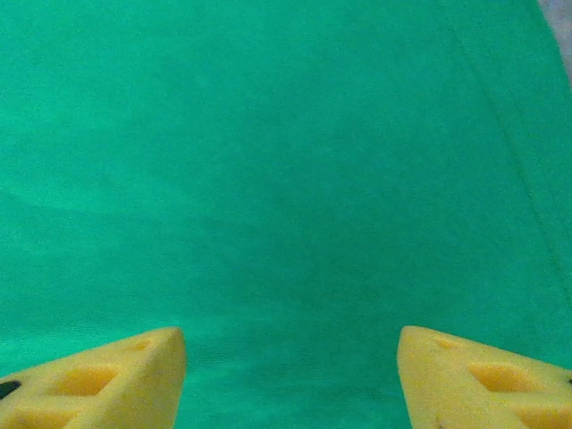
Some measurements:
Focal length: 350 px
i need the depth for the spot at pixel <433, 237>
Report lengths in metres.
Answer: 0.115 metres or so.
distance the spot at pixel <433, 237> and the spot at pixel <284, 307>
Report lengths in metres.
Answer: roughly 0.057 metres
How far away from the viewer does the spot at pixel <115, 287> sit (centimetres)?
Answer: 13.6 centimetres or so.
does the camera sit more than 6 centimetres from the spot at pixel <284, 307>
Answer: Yes.
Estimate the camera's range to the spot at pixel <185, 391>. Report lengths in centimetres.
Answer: Roughly 13.5 centimetres from the viewpoint.
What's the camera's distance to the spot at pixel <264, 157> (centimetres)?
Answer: 12.2 centimetres, roughly.
